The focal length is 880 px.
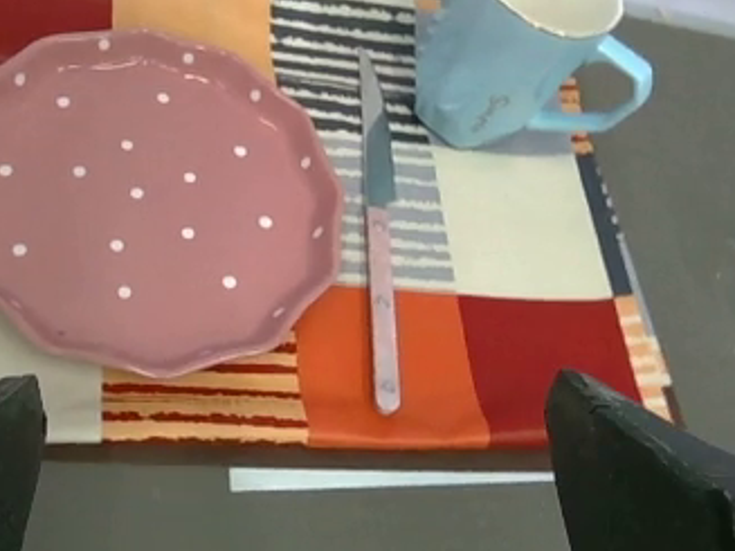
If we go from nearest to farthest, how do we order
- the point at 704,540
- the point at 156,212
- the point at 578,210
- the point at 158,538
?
the point at 704,540, the point at 158,538, the point at 156,212, the point at 578,210

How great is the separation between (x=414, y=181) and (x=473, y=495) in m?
0.178

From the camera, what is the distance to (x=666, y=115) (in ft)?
2.002

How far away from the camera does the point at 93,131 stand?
1.422ft

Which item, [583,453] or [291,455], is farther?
[291,455]

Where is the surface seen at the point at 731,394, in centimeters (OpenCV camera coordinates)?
(20.3, 6.7, 51.0)

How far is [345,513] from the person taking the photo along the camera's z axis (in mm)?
396

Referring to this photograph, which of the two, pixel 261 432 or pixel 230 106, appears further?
pixel 230 106

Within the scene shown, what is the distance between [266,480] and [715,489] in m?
0.314

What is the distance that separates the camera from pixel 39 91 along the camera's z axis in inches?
17.00

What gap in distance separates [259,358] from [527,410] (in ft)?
0.451

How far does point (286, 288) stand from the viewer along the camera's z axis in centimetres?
42.7

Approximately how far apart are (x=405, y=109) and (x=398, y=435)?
204 millimetres

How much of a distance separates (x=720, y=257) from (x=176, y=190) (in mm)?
338

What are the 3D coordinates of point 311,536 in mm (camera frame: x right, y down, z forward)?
(-25, 115, 385)

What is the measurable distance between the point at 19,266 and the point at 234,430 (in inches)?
4.83

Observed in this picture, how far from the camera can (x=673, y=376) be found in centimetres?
50.1

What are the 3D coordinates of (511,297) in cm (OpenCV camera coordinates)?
(7.6, 1.2, 48.1)

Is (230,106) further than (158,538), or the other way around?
(230,106)

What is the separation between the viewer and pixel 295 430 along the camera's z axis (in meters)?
0.396

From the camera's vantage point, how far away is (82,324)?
38.3cm

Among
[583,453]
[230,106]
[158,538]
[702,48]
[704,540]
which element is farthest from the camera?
[702,48]

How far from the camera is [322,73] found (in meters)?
0.515
